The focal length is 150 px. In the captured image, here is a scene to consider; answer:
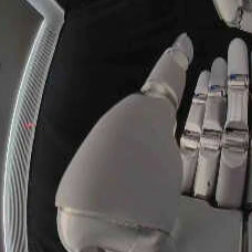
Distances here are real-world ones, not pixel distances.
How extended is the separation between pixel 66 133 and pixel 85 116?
0.20m

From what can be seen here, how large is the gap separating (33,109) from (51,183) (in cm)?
62.7

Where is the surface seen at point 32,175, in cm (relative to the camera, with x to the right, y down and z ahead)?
(-84.1, 35.5, 122.2)

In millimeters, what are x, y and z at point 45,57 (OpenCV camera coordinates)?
(-881, -544, 1464)

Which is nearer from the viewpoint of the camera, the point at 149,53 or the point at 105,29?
the point at 149,53

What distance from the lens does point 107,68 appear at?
0.93 m

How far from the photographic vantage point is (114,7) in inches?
42.26

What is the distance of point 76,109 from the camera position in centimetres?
102.3

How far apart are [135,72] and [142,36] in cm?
20.1

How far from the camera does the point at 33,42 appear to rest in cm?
136.5

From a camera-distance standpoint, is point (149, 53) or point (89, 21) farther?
point (89, 21)

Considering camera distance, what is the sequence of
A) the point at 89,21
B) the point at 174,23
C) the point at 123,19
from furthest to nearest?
1. the point at 89,21
2. the point at 123,19
3. the point at 174,23

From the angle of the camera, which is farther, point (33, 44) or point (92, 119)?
point (33, 44)

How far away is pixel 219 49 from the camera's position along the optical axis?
1.800 ft

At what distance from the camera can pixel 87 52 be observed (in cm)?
111.1

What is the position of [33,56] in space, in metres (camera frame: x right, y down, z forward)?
(-0.974, -0.524, 1.367)

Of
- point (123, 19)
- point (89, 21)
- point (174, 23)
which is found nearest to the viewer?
point (174, 23)

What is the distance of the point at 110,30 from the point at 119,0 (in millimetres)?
256

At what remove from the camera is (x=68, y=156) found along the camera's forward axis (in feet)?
3.20

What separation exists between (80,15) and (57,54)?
39.7 centimetres

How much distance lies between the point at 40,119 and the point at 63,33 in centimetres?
78.4

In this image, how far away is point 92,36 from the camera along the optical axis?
3.743 feet

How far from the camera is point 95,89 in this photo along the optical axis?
3.130 ft
